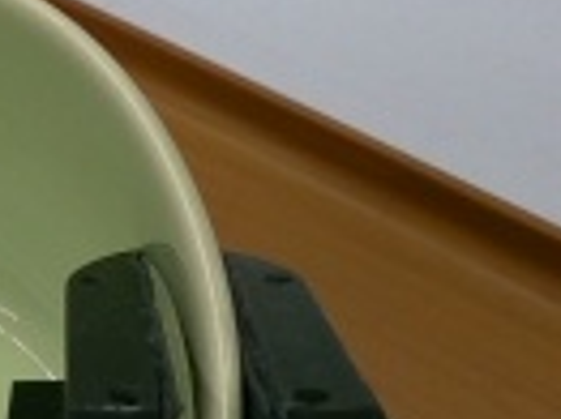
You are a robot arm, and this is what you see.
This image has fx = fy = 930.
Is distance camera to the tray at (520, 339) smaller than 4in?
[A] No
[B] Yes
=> A
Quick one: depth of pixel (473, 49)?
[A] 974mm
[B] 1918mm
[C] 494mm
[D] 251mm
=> D
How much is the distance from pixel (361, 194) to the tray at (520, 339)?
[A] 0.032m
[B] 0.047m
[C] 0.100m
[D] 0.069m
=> B
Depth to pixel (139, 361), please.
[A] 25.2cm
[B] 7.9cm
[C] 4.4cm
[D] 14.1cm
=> B
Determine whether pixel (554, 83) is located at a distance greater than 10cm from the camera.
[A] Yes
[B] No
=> A
